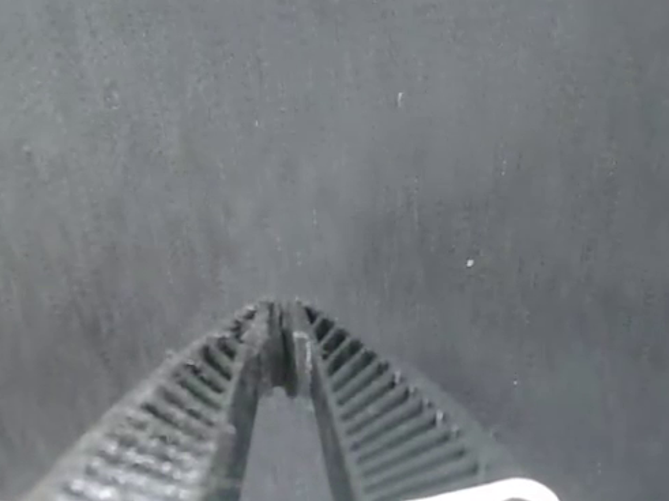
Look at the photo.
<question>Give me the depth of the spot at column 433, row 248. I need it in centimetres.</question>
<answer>It's about 16.2 cm away.</answer>
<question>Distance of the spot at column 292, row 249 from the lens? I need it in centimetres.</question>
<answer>It's roughly 16.4 cm from the lens.</answer>
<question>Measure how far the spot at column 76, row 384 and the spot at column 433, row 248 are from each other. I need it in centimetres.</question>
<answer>Somewhere around 10.1 cm.</answer>
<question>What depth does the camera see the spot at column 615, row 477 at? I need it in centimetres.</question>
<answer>Close to 15.7 cm.</answer>
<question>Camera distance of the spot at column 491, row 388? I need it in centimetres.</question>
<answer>Roughly 16.0 cm from the viewpoint.</answer>
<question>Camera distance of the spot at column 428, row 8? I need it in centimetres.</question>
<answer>It's roughly 16.5 cm from the lens.</answer>
